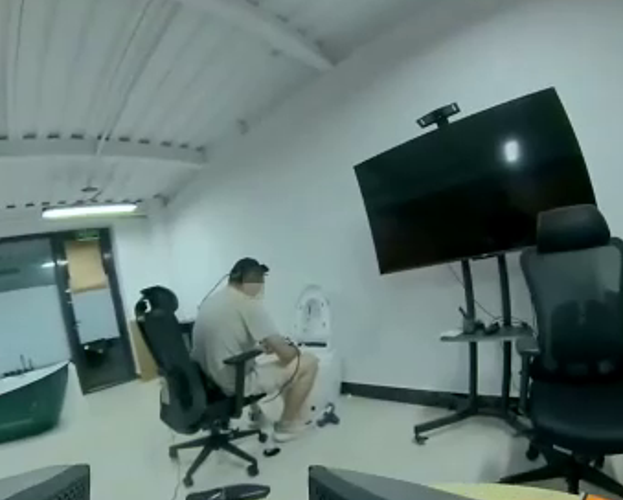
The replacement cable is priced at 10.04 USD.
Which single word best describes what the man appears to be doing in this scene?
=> Sitting
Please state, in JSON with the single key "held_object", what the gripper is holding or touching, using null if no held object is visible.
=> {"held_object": null}
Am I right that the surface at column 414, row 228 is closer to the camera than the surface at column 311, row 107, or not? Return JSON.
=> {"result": true}
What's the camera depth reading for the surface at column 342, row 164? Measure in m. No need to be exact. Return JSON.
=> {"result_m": 3.9}
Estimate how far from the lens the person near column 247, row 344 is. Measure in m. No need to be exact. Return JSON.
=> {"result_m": 2.1}
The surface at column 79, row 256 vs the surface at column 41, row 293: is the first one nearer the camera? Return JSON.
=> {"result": false}
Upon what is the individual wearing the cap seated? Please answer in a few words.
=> On a black office chair
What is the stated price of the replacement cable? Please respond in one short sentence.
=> The replacement cable is priced at 10.04 USD.
